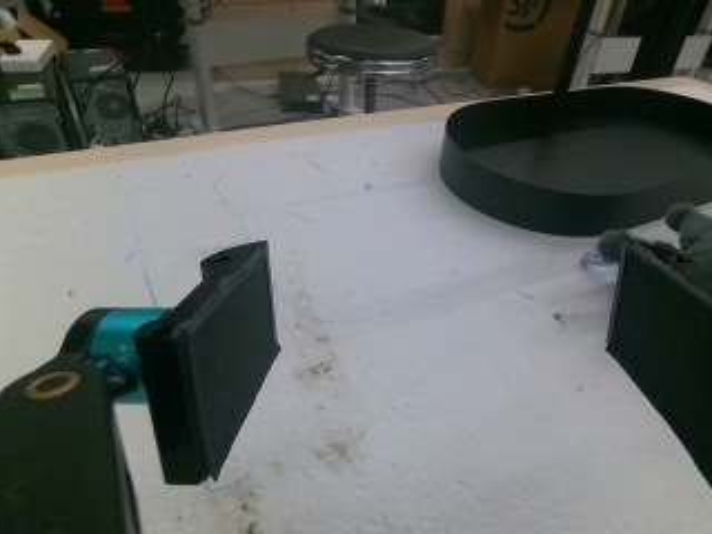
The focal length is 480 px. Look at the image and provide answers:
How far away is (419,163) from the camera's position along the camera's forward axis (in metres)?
0.363

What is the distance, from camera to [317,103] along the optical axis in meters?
2.049

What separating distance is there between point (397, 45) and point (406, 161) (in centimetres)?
79.8

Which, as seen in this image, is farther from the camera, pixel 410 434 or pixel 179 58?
pixel 179 58

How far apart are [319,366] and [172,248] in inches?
4.52

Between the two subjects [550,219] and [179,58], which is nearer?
[550,219]

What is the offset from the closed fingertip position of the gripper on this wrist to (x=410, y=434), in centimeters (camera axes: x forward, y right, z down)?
(6.5, 0.0, 5.6)

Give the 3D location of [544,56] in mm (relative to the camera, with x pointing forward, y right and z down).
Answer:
(2398, 973, -1087)

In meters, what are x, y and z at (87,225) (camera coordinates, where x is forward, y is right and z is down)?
(0.278, -0.147, -0.023)

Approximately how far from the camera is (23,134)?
1.151 metres

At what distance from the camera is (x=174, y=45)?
216.3 cm

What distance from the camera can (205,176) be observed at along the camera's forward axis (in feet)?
1.082

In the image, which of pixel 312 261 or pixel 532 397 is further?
pixel 312 261

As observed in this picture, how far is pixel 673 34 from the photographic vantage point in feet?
4.320

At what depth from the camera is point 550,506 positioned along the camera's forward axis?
0.508 feet

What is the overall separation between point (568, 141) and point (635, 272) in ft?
1.208

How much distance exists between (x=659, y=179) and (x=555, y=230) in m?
0.154

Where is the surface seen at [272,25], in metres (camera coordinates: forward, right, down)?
(1.650, -0.277, -0.817)

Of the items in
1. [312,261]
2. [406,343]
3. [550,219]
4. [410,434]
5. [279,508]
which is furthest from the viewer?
[550,219]

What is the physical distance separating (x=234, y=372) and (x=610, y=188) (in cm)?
34.9

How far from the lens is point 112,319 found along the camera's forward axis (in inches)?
3.19

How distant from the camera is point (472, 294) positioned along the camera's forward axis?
24.1 centimetres

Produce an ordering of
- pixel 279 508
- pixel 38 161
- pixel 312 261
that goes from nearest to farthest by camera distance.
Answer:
pixel 279 508 → pixel 312 261 → pixel 38 161

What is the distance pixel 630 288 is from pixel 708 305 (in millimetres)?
21

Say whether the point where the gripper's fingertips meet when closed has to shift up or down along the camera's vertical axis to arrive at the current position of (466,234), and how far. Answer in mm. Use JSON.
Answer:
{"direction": "up", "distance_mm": 26}

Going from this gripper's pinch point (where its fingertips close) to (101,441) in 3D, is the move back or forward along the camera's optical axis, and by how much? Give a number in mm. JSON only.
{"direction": "back", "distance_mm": 55}

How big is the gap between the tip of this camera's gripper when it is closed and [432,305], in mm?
125
